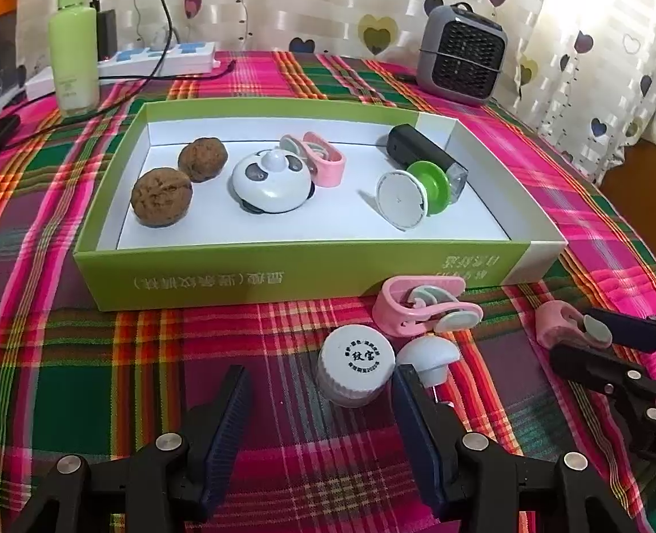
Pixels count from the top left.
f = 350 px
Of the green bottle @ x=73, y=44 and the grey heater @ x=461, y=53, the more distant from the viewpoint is the grey heater.
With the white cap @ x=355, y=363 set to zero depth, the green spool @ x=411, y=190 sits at 6.1 cm.
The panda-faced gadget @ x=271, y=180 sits 18.1 cm from the camera.
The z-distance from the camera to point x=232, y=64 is 36.9 cm.
